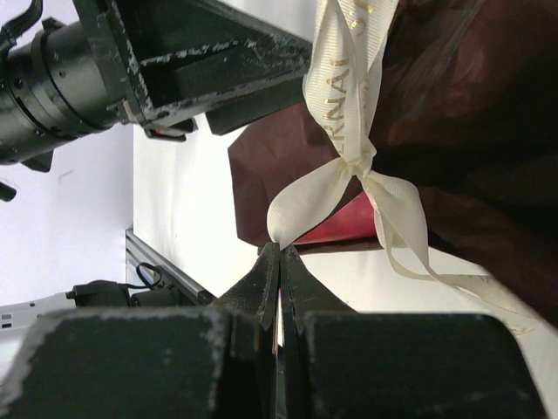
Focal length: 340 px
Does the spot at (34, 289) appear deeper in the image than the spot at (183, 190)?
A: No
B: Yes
B
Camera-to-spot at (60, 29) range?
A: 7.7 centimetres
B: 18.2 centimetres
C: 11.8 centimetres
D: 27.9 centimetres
B
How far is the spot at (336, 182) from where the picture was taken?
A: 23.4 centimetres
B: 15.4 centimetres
B
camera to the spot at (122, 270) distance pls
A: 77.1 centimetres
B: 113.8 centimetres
A
